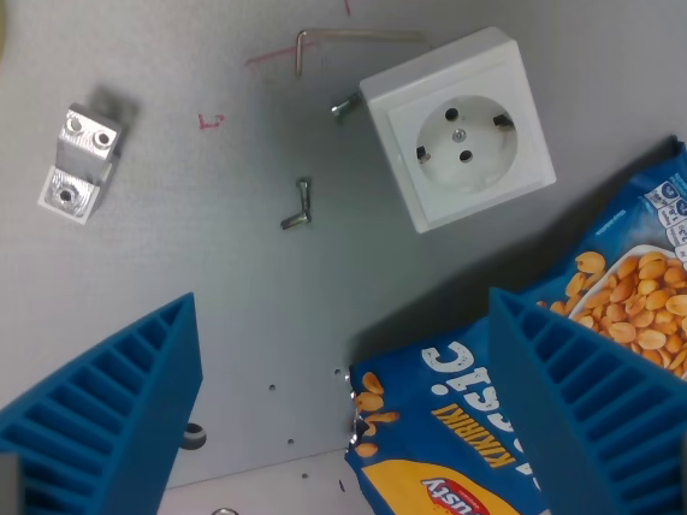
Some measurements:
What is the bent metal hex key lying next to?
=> The white wall socket
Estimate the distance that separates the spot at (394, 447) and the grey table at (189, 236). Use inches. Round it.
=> 6
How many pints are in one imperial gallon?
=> 8 pints
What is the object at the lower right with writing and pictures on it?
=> It is a blue bag of peanuts.
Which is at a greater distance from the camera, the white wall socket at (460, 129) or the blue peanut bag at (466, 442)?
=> blue peanut bag
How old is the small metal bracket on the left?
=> The photo can't show how old the bracket is.
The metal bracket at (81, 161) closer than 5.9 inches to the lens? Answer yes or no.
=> No.
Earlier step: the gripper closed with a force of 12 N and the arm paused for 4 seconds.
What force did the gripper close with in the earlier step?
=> 12 N
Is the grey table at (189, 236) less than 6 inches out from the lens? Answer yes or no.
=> No.
